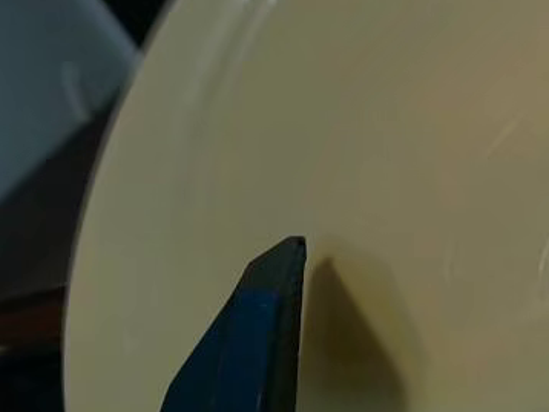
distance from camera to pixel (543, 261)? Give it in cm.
9.6 cm

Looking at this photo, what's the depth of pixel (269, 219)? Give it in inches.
5.2 in

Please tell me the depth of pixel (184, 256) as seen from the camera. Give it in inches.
5.4 in

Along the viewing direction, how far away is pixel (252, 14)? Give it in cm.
15.0 cm

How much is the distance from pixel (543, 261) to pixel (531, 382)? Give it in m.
0.019 m

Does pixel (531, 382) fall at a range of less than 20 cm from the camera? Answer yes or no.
yes

